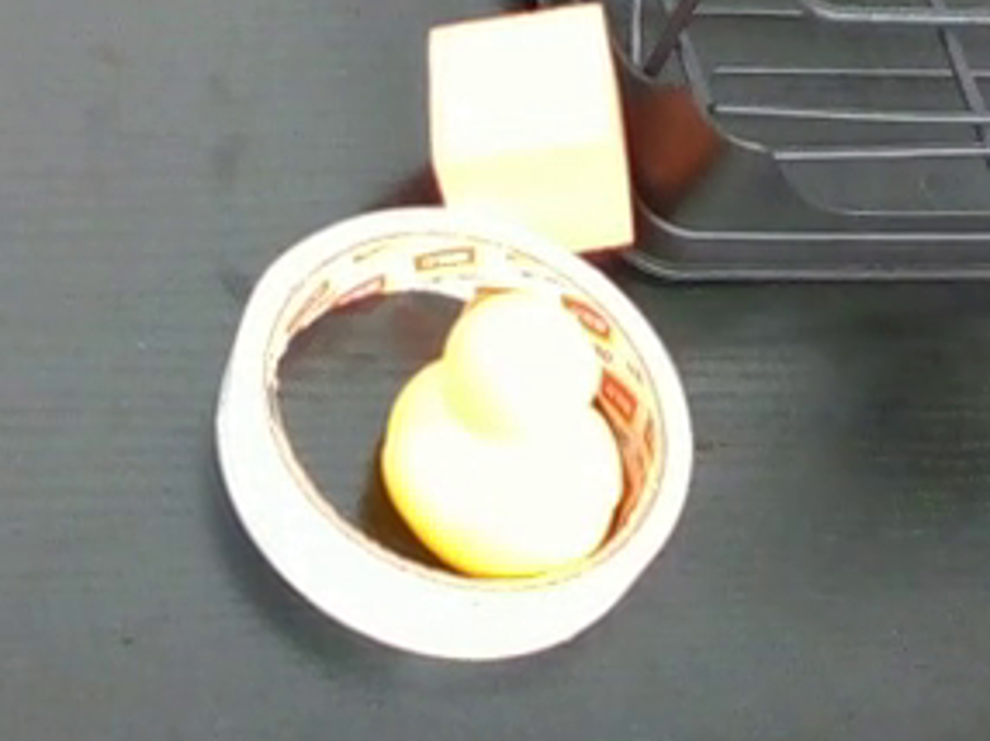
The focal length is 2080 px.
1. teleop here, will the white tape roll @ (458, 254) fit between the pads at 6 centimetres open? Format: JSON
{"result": false}
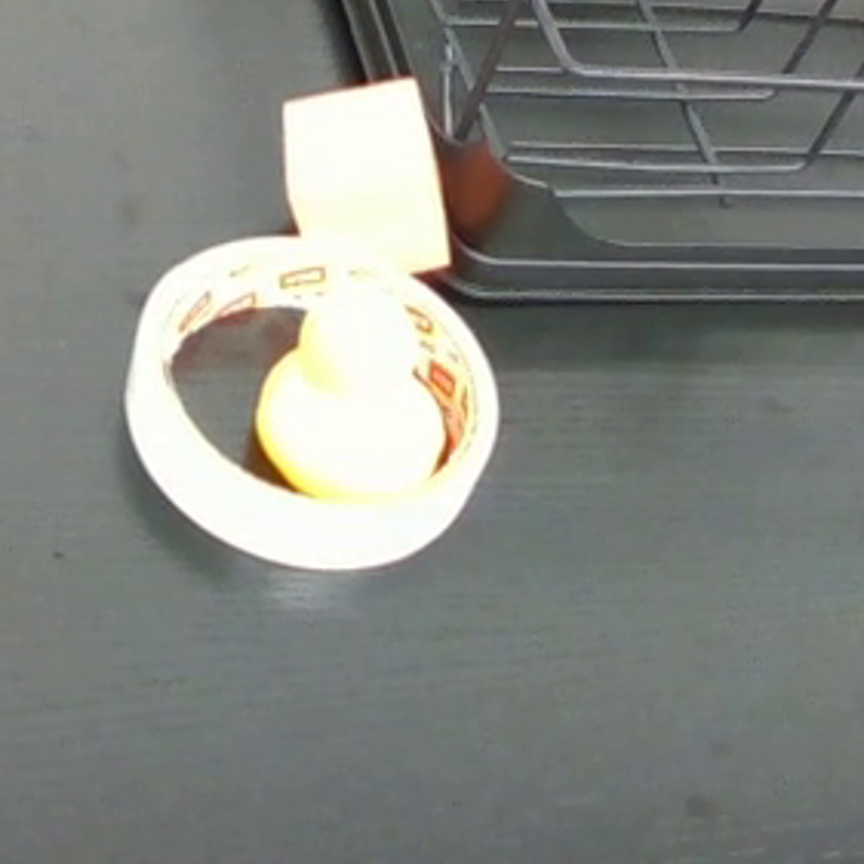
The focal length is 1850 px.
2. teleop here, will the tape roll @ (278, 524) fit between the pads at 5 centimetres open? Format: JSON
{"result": false}
